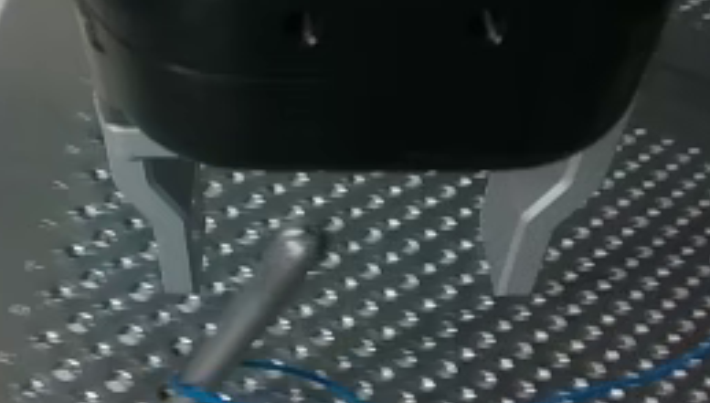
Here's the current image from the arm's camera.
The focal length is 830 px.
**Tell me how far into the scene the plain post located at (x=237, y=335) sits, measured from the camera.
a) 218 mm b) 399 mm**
a) 218 mm

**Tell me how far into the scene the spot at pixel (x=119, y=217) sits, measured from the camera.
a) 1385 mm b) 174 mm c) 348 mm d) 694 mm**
c) 348 mm

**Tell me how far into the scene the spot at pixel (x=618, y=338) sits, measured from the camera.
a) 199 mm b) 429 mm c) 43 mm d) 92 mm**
b) 429 mm

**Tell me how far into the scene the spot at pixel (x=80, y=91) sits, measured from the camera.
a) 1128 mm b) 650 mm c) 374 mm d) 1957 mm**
c) 374 mm

